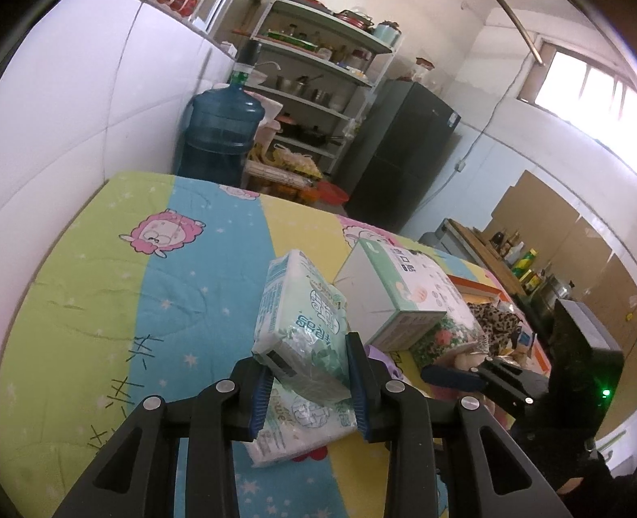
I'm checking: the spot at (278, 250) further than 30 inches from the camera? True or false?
False
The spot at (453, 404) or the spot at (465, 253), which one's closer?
The spot at (453, 404)
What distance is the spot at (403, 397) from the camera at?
Roughly 2.7 inches
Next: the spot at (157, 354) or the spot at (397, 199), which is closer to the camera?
The spot at (157, 354)
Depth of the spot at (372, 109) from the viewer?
Roughly 75.4 inches
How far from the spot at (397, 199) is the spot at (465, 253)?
Roughly 42.5 inches
